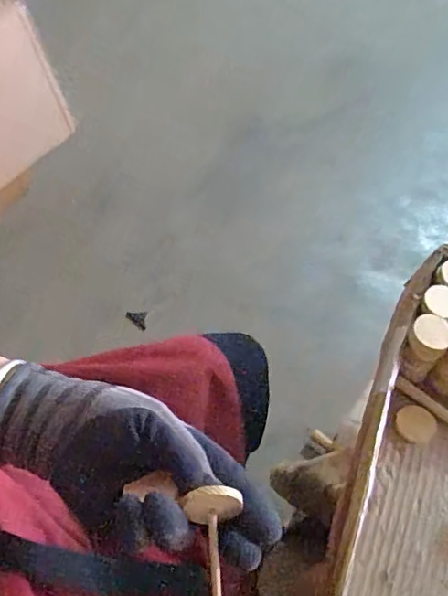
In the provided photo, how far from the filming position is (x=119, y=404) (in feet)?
1.036

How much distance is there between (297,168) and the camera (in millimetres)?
2021

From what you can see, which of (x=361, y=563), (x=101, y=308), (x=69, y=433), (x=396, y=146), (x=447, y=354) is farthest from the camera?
(x=396, y=146)

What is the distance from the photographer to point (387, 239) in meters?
1.554

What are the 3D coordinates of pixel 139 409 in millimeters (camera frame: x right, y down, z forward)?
(-49, 66, 311)

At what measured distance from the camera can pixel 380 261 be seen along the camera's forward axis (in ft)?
4.991

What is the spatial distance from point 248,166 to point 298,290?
2.913 ft

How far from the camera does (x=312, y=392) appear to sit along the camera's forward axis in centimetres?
116.7

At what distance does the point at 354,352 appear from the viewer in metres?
1.200

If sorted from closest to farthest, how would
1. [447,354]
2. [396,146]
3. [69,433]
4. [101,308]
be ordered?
[69,433]
[447,354]
[101,308]
[396,146]

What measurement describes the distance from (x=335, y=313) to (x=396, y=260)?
320mm

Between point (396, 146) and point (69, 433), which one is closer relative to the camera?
point (69, 433)

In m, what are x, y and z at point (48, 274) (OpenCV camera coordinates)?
(-0.452, -0.047, 1.432)

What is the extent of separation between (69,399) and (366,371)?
3.053 feet

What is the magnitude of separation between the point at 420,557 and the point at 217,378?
26.2 cm

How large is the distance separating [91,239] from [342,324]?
66.9 cm

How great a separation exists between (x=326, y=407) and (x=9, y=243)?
2.919ft

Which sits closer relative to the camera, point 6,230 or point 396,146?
point 6,230

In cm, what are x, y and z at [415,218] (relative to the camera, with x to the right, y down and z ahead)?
(51.1, -19.2, 157.3)

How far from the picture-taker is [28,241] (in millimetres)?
1439

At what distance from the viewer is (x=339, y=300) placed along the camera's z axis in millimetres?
1307

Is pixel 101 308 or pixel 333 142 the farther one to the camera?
pixel 333 142

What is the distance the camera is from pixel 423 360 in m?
0.492
